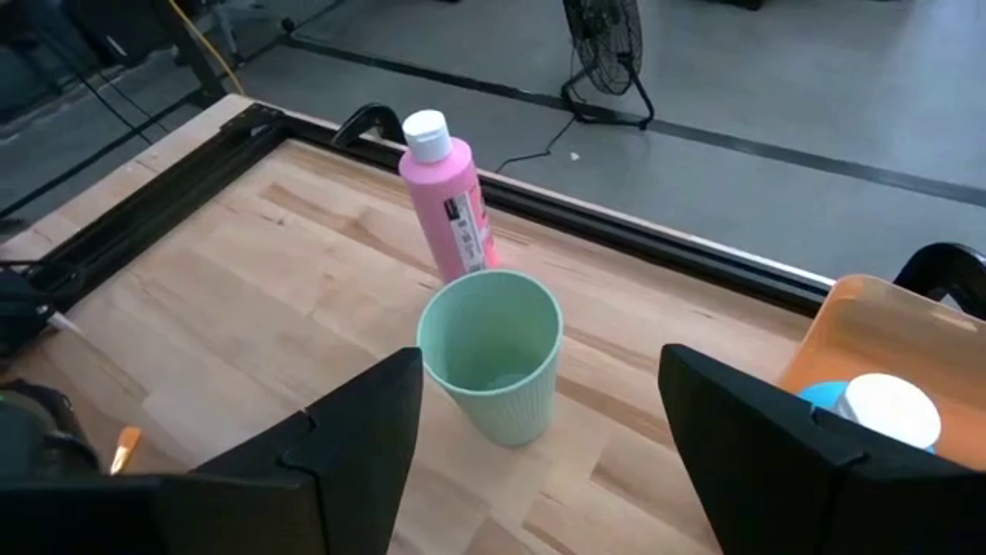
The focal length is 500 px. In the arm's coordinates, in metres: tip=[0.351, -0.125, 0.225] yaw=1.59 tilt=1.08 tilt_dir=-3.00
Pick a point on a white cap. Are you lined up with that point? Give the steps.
White cap: at (425, 130)
Spot straight below the gripper: below the picture
Gap right in the picture ≈ -0.076 m
Gap up in the picture ≈ 0.211 m
Picture right, in the arm's axes = (cos(yaw), sin(yaw)) = (cos(1.59), sin(1.59)) = (-0.019, 1.000)
Picture up, in the arm's axes = (-sin(yaw), cos(yaw)) = (-1.000, -0.019)
Move = gap right · picture right + gap up · picture up = -0.076 · (-0.019, 1.000) + 0.211 · (-1.000, -0.019) = (-0.210, -0.080) m
Goal = tip + move = (0.351, -0.125) + (-0.210, -0.080) = (0.141, -0.205) m
Length of the move = √((-0.210)² + (-0.080)²) = 0.225 m
Lined up (within 0.02 m)? 0.225 ≥ 0.02, so no
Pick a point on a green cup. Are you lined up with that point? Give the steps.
Green cup: at (490, 316)
Spot straight below the gripper: below the picture
Gap right in the picture ≈ -0.055 m
Gap up in the picture ≈ 0.133 m
Picture right, in the arm's axes = (cos(yaw), sin(yaw)) = (cos(1.59), sin(1.59)) = (-0.019, 1.000)
Picture up, in the arm's axes = (-sin(yaw), cos(yaw)) = (-1.000, -0.019)
Move = gap right · picture right + gap up · picture up = -0.055 · (-0.019, 1.000) + 0.133 · (-1.000, -0.019) = (-0.132, -0.058) m
Goal = tip + move = (0.351, -0.125) + (-0.132, -0.058) = (0.219, -0.183) m
Length of the move = √((-0.132)² + (-0.058)²) = 0.144 m
Lined up (within 0.02 m)? 0.144 ≥ 0.02, so no
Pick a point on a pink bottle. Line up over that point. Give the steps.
Pink bottle: at (436, 164)
Spot straight below the gripper: below the picture
Gap right in the picture ≈ -0.076 m
Gap up in the picture ≈ 0.206 m
Picture right, in the arm's axes = (cos(yaw), sin(yaw)) = (cos(1.59), sin(1.59)) = (-0.019, 1.000)
Picture up, in the arm's axes = (-sin(yaw), cos(yaw)) = (-1.000, -0.019)
Move = gap right · picture right + gap up · picture up = -0.076 · (-0.019, 1.000) + 0.206 · (-1.000, -0.019) = (-0.205, -0.080) m
Goal = tip + move = (0.351, -0.125) + (-0.205, -0.080) = (0.146, -0.205) m
Length of the move = √((-0.205)² + (-0.080)²) = 0.220 m
Lined up before the move (within 0.02 m)? 0.220 ≥ 0.02, so no
